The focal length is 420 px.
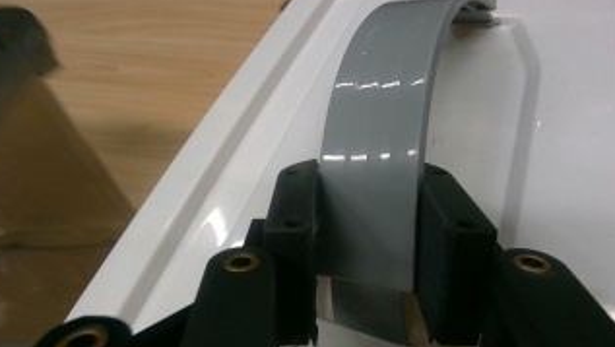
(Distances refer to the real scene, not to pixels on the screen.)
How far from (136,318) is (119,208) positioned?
16.9cm

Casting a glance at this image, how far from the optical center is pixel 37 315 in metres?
0.229

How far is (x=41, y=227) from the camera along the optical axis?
0.269m

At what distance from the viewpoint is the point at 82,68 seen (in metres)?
0.381

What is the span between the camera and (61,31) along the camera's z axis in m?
0.436

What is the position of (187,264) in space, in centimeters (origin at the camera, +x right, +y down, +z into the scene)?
(-3.6, 2.8, 12.8)

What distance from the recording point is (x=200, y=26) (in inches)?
15.29

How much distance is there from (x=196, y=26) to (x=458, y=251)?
1.230 feet

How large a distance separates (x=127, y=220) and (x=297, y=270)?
21.5 cm

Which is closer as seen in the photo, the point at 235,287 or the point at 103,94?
the point at 235,287

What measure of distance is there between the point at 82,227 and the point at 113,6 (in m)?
0.289

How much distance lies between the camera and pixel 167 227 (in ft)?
0.436

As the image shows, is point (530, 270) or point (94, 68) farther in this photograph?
point (94, 68)

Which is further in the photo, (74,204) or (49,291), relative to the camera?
(74,204)

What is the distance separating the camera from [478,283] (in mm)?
71

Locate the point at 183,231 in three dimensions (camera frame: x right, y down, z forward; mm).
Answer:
(-40, 19, 137)

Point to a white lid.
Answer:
(588, 121)

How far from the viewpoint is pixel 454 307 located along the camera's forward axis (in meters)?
0.073
